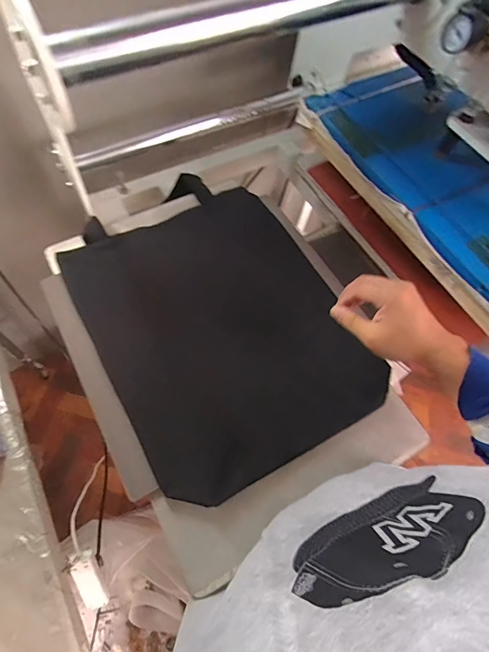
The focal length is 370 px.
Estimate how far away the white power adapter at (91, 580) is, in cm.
63.7
